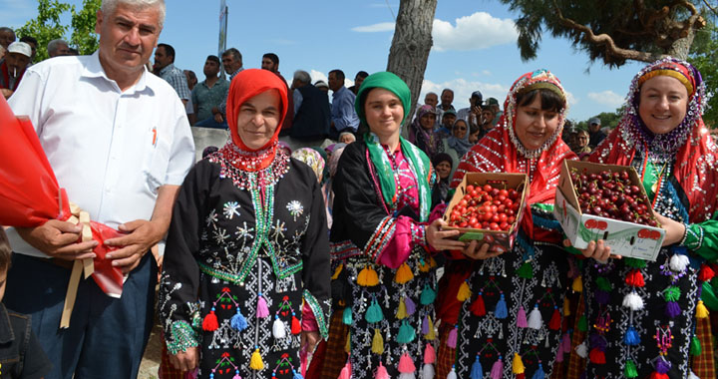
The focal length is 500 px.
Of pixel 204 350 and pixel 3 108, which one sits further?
pixel 204 350

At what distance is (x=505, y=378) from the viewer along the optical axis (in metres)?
2.76

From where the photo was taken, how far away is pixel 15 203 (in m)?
1.90

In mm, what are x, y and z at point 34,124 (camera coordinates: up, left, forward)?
(288, 1429, 2182)

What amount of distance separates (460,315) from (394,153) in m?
1.01

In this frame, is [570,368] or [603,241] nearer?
[603,241]

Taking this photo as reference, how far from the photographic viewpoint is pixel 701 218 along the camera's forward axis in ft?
8.77

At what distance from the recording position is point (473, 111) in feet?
32.3

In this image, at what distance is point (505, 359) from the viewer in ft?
9.07

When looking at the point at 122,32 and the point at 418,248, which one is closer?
the point at 122,32

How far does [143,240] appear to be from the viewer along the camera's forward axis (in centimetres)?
226

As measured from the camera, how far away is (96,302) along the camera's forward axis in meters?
2.27

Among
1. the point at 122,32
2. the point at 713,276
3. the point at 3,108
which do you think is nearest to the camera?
the point at 3,108

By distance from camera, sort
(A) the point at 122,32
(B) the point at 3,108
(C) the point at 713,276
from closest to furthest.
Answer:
1. (B) the point at 3,108
2. (A) the point at 122,32
3. (C) the point at 713,276

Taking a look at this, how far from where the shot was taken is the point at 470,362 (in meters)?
2.78

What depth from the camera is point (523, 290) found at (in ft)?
9.02

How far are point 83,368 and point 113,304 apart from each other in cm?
33

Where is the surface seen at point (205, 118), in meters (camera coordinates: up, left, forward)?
(1.23, 2.64, 8.55)

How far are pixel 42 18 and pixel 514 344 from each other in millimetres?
19715

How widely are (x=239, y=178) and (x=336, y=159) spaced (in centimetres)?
198

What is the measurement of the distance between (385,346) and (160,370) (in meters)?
1.20

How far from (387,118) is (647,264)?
1.59 m

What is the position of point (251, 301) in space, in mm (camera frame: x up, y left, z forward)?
(-538, 514, 2377)
